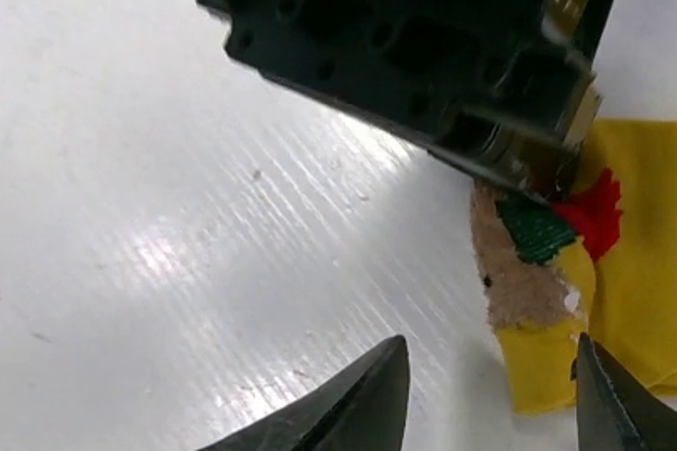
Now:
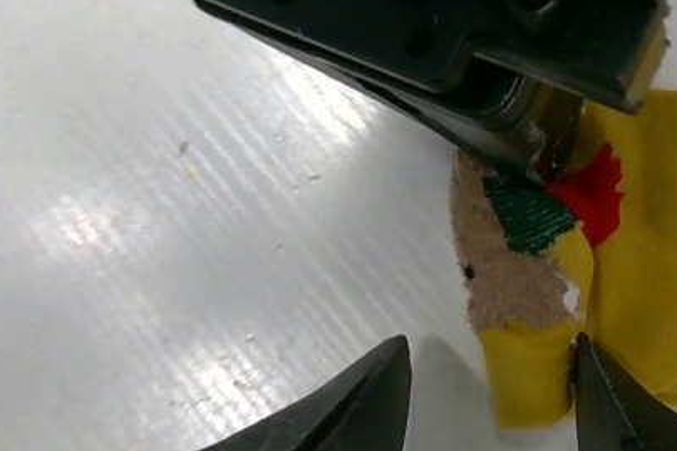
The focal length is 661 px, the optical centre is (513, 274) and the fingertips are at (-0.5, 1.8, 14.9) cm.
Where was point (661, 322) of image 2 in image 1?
[658, 320]
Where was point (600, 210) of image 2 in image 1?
[601, 225]
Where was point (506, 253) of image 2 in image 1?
[517, 264]
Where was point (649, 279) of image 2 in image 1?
[647, 283]
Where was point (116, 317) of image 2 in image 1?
[201, 315]
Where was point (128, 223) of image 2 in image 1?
[210, 238]
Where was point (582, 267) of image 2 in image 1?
[582, 274]
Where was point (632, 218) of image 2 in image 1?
[631, 231]
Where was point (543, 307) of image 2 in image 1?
[548, 308]
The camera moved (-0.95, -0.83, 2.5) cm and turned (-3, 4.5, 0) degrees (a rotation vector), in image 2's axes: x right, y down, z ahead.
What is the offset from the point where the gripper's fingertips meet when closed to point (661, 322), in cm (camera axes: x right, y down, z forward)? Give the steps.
Same point in image 1: (658, 320)
Lens distortion: small
With the camera's turn undone = (658, 320) rotated by (3, -4.5, 0) degrees = (604, 285)
Disparity in x = 604 - 661 = -57 px
Pixels from centre = 604 - 513 = 91 px
Depth = (focal length * move right - pixels from centre * move ahead) / disparity = (661 * (-0.95) - 91 * 2.5) / (-57) = (-627.95 - 227.5) / (-57) = -855.45 / (-57) = 15.0 cm
Right of the camera = (x - centre x) * depth / focal length = (661 - 513) * 15.0 / 661 = 3.4 cm
Down from the camera = (y - centre y) * depth / focal length = (322 - 274) * 15.0 / 661 = 1.1 cm
Offset = (right, down, depth) - fingertips = (3.4, 1.1, 15.0) - (-0.5, 1.8, 14.9) = (3.9, -0.7, 0.1) cm
If I closed now, would that point be between the fingertips? maybe
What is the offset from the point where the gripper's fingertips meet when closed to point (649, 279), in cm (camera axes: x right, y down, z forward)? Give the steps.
Same point in image 1: (647, 283)
Lens distortion: small
With the camera's turn undone = (647, 283) rotated by (3, -4.5, 0) degrees = (594, 248)
Disparity in x = 594 - 649 = -55 px
Pixels from centre = 594 - 513 = 81 px
Depth = (focal length * move right - pixels from centre * move ahead) / disparity = (661 * (-0.95) - 81 * 2.5) / (-55) = (-627.95 - 202.5) / (-55) = -830.45 / (-55) = 15.1 cm
Right of the camera = (x - centre x) * depth / focal length = (649 - 513) * 15.1 / 661 = 3.1 cm
Down from the camera = (y - centre y) * depth / focal length = (279 - 274) * 15.1 / 661 = 0.1 cm
Offset = (right, down, depth) - fingertips = (3.1, 0.1, 15.1) - (-0.5, 1.8, 14.9) = (3.6, -1.7, 0.2) cm
If I closed now, would that point be between the fingertips? maybe
